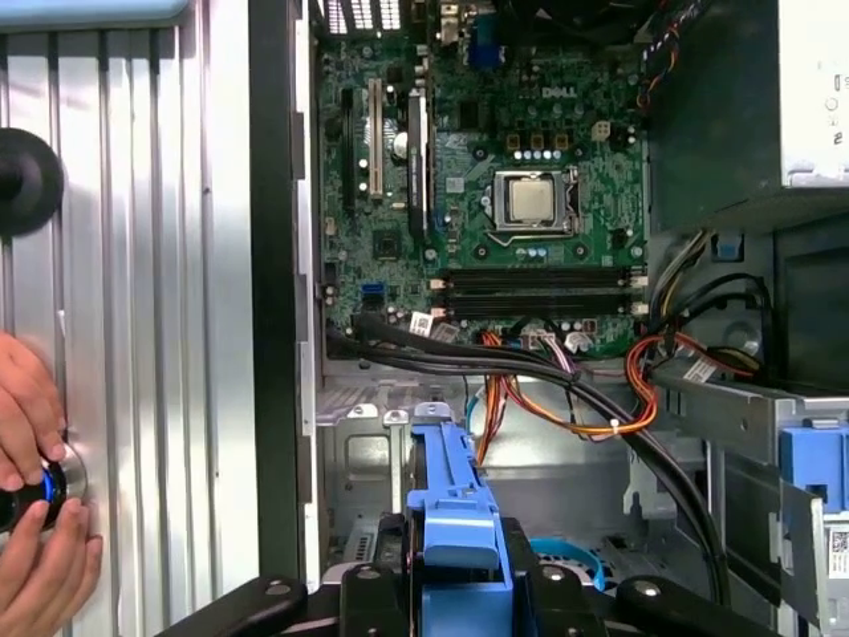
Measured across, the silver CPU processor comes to 64 mm.
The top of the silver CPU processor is 20 mm above the table.
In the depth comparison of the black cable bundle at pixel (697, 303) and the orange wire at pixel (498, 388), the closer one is the orange wire.
